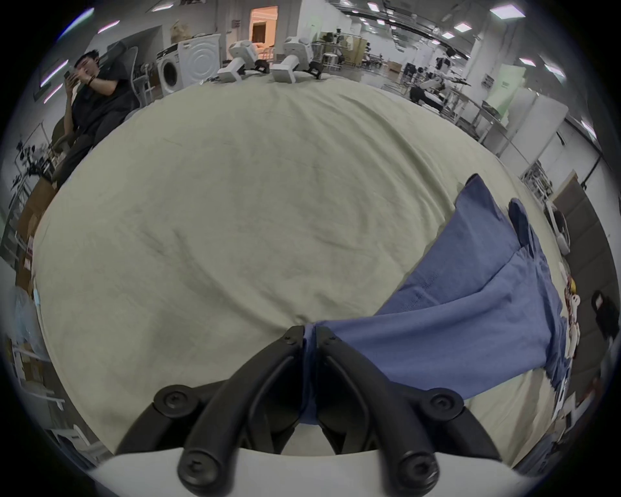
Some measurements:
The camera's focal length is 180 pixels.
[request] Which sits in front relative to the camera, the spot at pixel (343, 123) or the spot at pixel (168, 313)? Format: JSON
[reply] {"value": "spot at pixel (168, 313)"}
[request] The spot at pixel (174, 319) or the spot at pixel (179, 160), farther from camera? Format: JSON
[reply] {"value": "spot at pixel (179, 160)"}
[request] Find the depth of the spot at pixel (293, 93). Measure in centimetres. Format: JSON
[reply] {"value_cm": 34.2}
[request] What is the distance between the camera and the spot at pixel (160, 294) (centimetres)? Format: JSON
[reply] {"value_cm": 10.9}
